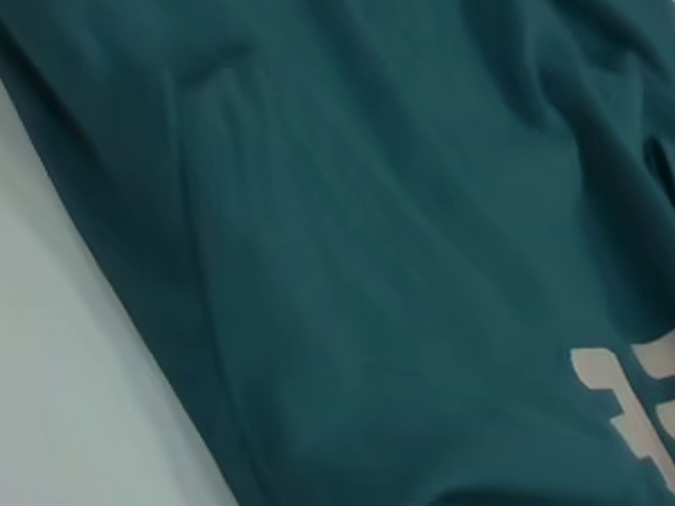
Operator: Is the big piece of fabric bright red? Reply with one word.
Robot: Teal
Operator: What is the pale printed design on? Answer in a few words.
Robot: On the dark fabric
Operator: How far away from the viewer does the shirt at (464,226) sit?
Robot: 35.9 centimeters.
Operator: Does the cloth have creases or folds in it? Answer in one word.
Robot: Yes
